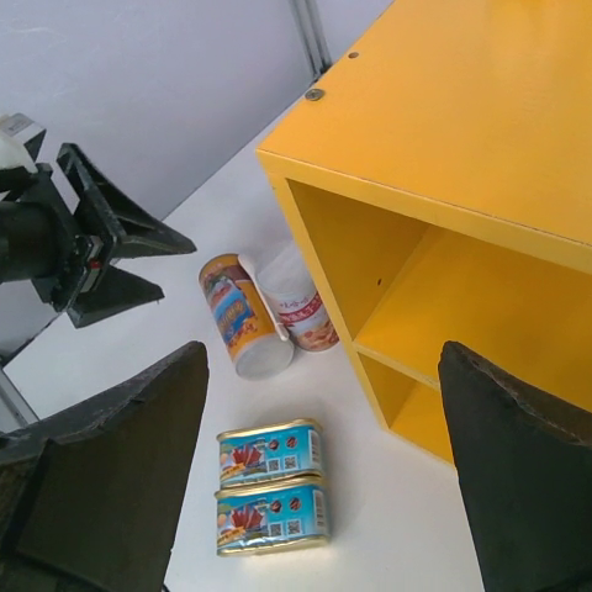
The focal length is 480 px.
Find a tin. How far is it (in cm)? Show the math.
Position in the image: (273, 517)
Edge pixels: (217, 524), (325, 508)
Span in the image = √((325 - 217)² + (524 - 508)²) = 109 px
Real span ≈ 9.4 cm
Distance = focal length · real span / span in the image = 480 · 9.4 / 109 = 41.4 cm
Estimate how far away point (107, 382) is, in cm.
58.8
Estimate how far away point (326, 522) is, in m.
0.41
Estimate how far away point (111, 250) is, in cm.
33.4
